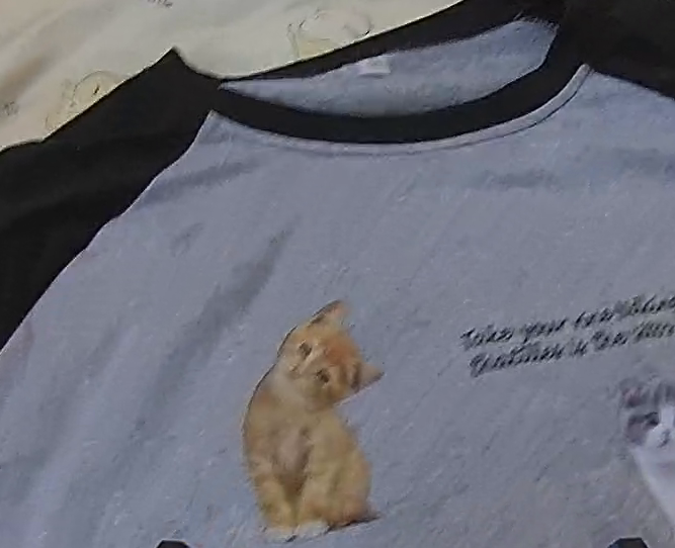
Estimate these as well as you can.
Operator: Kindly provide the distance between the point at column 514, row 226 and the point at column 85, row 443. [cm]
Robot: Somewhere around 17.3 cm.
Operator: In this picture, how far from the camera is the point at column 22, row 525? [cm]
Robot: Approximately 19.1 cm.
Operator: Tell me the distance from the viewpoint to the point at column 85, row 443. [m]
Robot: Close to 0.205 m.
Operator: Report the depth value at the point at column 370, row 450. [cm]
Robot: It's about 18.8 cm away.
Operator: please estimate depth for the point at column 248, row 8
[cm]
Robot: Approximately 32.4 cm.
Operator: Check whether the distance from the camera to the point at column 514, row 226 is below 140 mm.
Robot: no
